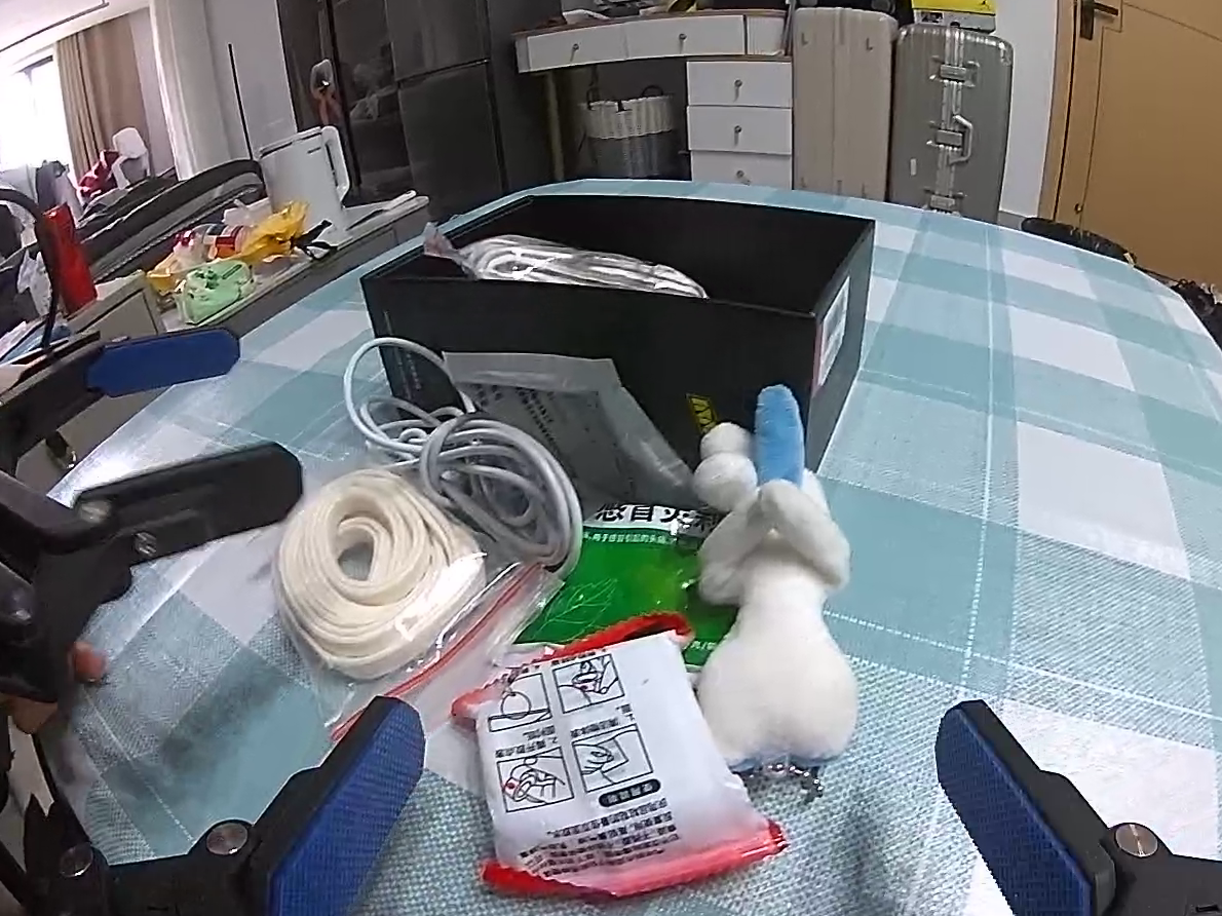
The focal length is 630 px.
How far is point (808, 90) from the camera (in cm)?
152.8
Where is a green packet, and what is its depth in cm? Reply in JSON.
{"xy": [640, 555], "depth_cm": 18.0}
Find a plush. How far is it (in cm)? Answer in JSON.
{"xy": [777, 689], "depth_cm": 13.4}
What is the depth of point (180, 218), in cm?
123.7
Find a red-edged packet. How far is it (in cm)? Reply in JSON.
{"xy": [611, 791], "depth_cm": 11.7}
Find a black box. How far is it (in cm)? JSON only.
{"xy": [783, 276], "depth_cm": 26.1}
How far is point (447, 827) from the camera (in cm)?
13.3
